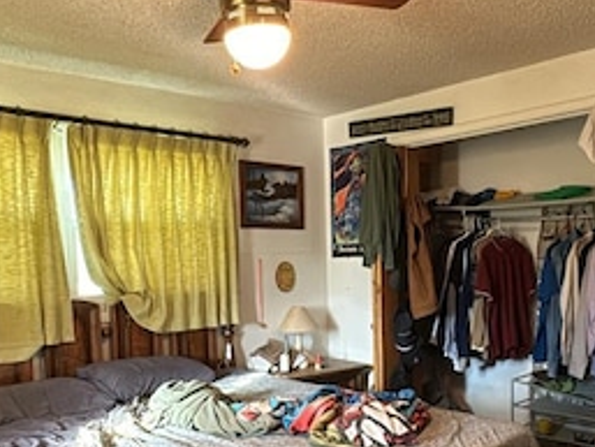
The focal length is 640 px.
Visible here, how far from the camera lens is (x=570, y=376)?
357 cm

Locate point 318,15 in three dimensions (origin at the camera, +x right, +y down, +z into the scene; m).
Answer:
(0.09, -0.86, 2.79)

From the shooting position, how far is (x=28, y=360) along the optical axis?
10.6 ft

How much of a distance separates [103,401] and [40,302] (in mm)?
605

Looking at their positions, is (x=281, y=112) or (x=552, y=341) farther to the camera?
(x=281, y=112)

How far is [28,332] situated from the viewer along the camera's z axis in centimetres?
319

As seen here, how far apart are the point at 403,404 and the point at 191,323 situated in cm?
170

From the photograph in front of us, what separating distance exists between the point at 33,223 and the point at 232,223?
47.9 inches

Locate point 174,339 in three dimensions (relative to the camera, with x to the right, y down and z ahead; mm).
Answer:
(-742, 713, 3812)

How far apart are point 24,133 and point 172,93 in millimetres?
992

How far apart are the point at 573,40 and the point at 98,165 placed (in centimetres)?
250

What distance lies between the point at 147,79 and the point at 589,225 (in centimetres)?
270

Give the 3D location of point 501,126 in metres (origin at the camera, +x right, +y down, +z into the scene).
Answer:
(1.16, -0.53, 3.68)

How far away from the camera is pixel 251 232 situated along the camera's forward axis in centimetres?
431

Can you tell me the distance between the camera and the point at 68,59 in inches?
131

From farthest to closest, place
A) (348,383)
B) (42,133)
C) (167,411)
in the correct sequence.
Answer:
(348,383), (42,133), (167,411)

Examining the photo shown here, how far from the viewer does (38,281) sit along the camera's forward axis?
3.25 meters

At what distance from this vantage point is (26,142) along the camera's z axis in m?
3.29

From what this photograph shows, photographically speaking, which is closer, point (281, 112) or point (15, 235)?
point (15, 235)

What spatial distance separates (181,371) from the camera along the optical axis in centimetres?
350

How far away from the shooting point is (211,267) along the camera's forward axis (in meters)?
3.94

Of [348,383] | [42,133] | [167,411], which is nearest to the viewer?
[167,411]
